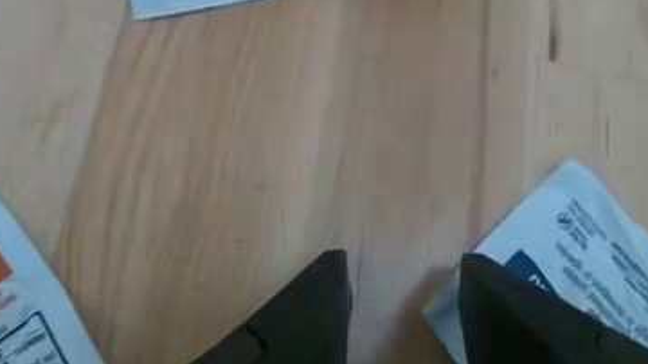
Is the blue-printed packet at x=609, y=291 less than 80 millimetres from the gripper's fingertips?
Yes.

